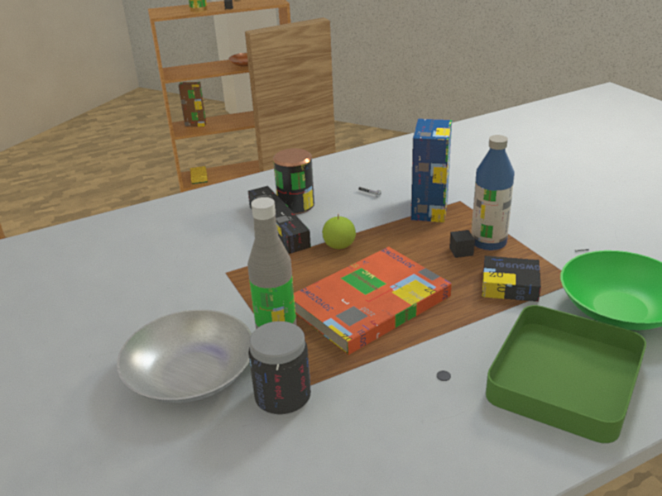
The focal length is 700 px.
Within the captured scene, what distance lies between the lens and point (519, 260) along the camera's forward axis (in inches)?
44.48

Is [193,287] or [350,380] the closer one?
[350,380]

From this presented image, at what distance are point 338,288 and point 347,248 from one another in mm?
159

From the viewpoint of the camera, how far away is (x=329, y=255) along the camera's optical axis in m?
1.22

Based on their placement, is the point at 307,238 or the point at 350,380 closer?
the point at 350,380

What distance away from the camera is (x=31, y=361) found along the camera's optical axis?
101.5cm

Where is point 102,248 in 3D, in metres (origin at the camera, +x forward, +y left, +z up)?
(1.273, 0.419, -0.001)

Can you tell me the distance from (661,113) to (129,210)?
127.0 cm

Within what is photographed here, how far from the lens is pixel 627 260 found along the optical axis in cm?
110.7

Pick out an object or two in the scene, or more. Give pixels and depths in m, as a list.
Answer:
- block (462, 243): 1.183 m
- can (295, 179): 1.304 m
- book (369, 298): 1.067 m
- jar (280, 368): 0.857 m

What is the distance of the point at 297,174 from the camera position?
1.30m

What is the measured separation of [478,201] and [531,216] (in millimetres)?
182

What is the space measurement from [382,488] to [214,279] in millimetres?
503

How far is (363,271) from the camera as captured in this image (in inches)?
44.50

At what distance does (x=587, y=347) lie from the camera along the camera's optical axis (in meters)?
0.99

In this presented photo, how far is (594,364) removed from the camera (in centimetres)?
95.6

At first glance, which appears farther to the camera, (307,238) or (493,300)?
(307,238)

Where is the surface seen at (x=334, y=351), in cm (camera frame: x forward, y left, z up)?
(100.5, -0.5, -15.0)
